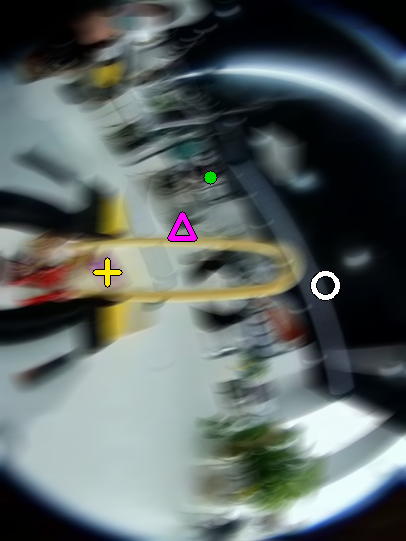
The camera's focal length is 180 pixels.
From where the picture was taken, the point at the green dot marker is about 4.8 meters away.
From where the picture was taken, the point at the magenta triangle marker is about 4.1 meters away.
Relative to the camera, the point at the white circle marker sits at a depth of 3.0 meters.
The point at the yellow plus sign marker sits 0.3 meters from the camera.
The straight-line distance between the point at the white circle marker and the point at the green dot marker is 4.2 meters.
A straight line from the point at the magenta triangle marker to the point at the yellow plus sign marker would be 4.0 meters long.
